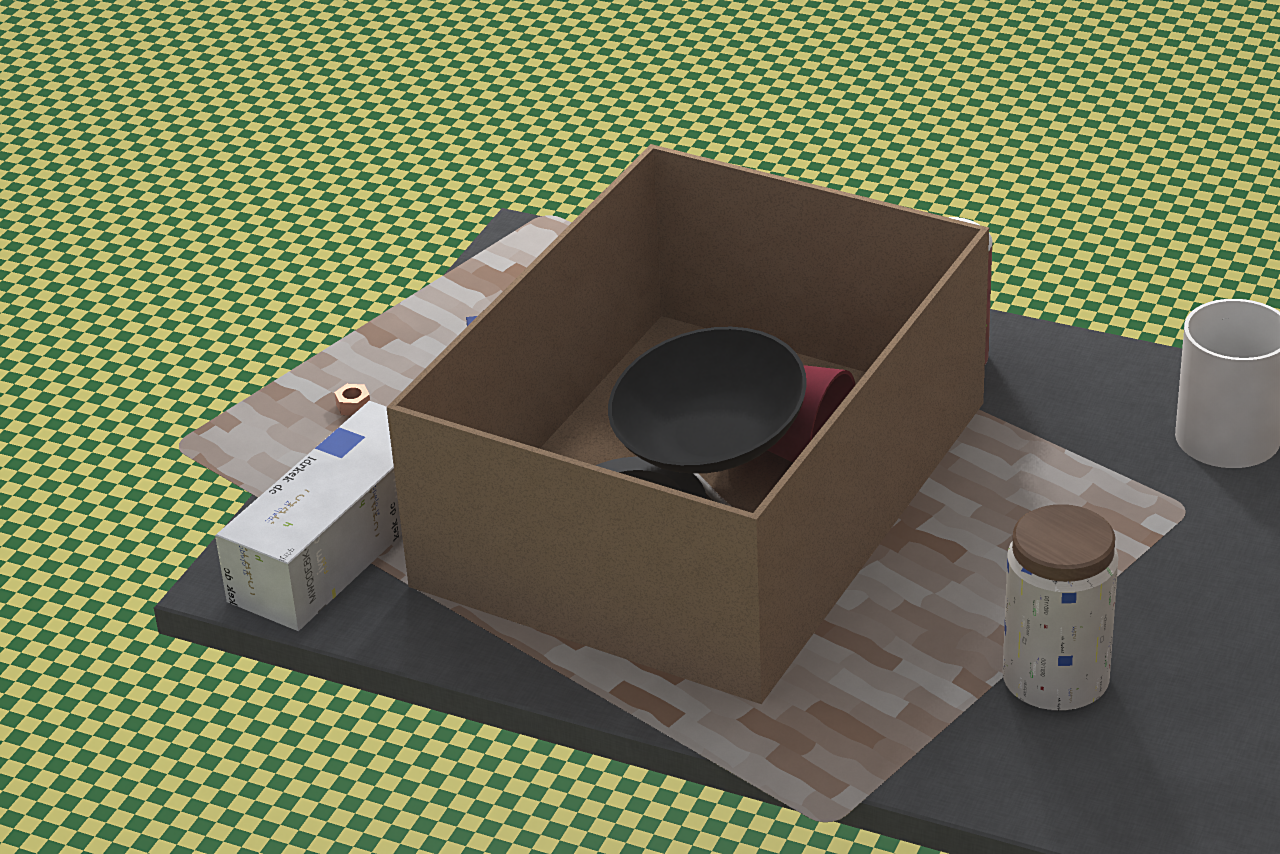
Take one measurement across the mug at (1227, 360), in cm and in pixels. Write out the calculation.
Actual size ≈ 13.2 cm
Edges: (1227, 299), (1227, 467)
Size in pixels = 467 − 299 = 168 px
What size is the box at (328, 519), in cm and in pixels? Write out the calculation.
Actual size ≈ 15.9 cm
Edges: (233, 603), (392, 464)
Size in pixels = √((392 − 233)² + (603 − 464)²) = 211 px
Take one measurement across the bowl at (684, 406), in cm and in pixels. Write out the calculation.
Actual size ≈ 15.4 cm
Edges: (610, 425), (805, 376)
Size in pixels = √((805 − 610)² + (425 − 376)²) = 201 px
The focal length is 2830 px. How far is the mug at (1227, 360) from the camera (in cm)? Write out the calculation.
Depth = focal length × actual size ÷ size in pixels = 2830 × 13.2 ÷ 168 = 222.4 cm
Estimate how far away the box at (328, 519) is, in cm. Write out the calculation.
Depth = focal length × actual size ÷ size in pixels = 2830 × 15.9 ÷ 211 = 213.3 cm
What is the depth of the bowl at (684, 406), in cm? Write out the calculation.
Depth = focal length × actual size ÷ size in pixels = 2830 × 15.4 ÷ 201 = 216.8 cm
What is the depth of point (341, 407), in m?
2.326
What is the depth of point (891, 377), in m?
2.093
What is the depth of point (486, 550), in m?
2.084
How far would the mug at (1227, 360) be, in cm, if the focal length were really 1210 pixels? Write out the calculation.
Depth = focal length × actual size ÷ size in pixels = 1210 × 13.2 ÷ 168 = 95.1 cm
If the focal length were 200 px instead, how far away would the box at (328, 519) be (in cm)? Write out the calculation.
Depth = focal length × actual size ÷ size in pixels = 200 × 15.9 ÷ 211 = 15.1 cm
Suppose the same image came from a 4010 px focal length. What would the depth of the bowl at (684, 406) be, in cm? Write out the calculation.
Depth = focal length × actual size ÷ size in pixels = 4010 × 15.4 ÷ 201 = 307.2 cm
